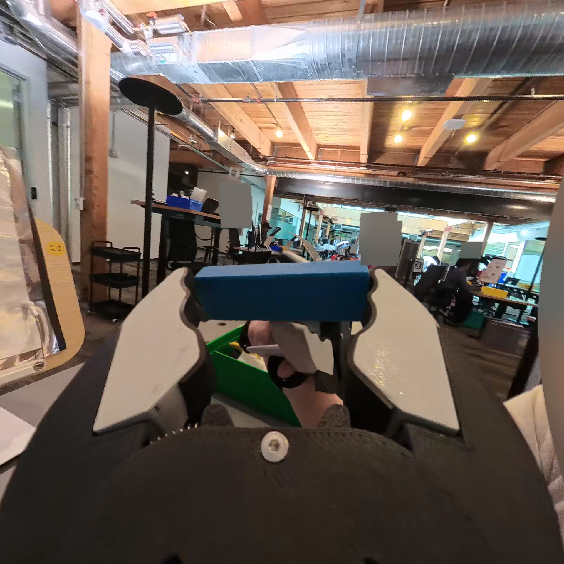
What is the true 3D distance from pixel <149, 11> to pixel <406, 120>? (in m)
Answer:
4.06 meters
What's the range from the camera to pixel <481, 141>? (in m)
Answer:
4.49 meters
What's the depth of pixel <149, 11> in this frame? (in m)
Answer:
2.26 meters
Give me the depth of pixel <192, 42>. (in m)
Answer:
2.31 meters
